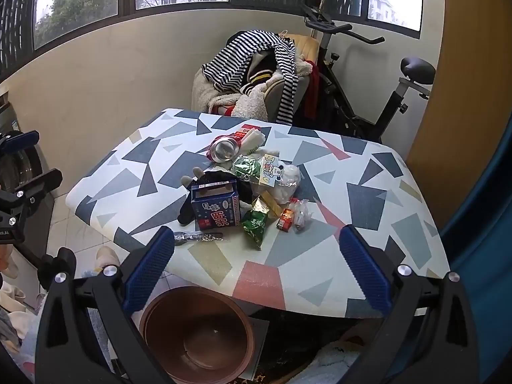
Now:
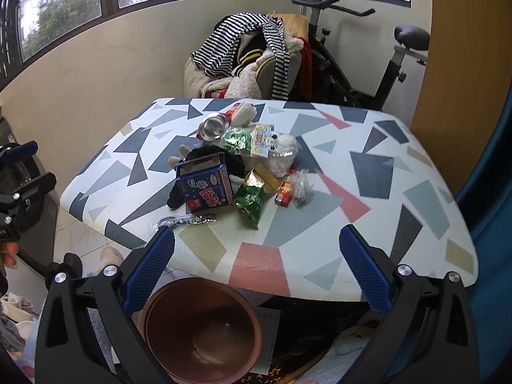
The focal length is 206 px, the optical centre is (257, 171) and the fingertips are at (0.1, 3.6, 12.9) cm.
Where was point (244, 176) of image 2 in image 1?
[251, 201]
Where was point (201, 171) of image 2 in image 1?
[215, 196]
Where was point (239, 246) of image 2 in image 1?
[244, 264]
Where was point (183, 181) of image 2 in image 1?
[198, 203]
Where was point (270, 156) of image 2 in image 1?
[276, 186]
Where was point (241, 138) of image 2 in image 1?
[251, 166]
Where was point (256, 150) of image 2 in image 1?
[264, 179]
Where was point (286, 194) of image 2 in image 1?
[287, 221]
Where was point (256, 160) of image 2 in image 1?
[263, 188]
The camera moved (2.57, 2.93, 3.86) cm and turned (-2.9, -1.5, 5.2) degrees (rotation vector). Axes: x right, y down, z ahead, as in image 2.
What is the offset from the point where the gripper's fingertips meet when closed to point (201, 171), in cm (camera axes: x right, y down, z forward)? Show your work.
In image 1: (215, 196)
Lens distortion: small
Without the rotation = (215, 196) rotated by (2.9, 1.5, -5.2) degrees = (223, 189)
Parallax in x = 223 − 201 = 22 px
Pixels from centre = 223 − 257 = -34 px
Depth = (focal length × move right − pixels from centre × move ahead) ÷ parallax = (206 × 2.57 − (-34) × 3.86) ÷ 22 = (529.42 − (-131.24)) ÷ 22 = 660.66 ÷ 22 = 30.0 cm
Right of the camera ≈ -8.4 cm
Down from the camera ≈ 0.1 cm
From the fingertips = (right, down, depth) − fingertips = (-8.4, 0.1, 30.0) − (0.1, 3.6, 12.9) = (-8.5, -3.5, 17.1) cm
Between the fingers? no
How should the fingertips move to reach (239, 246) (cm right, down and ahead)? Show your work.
In image 1: (244, 264)
Lens distortion: small
Without the rotation = (244, 264) rotated by (2.9, 1.5, -5.2) degrees = (257, 252)
Parallax in x = 257 − 239 = 18 px
Pixels from centre = 257 − 257 = 0 px
Depth = (focal length × move right − pixels from centre × move ahead) ÷ parallax = (206 × 2.57 − 0 × 3.86) ÷ 18 = (529.42 − 0) ÷ 18 = 529.42 ÷ 18 = 29.4 cm
Right of the camera ≈ -2.7 cm
Down from the camera ≈ 11.3 cm
From the fingertips = (right, down, depth) − fingertips = (-2.7, 11.3, 29.4) − (0.1, 3.6, 12.9) = (-2.8, 7.7, 16.5) cm
Between the fingers? no
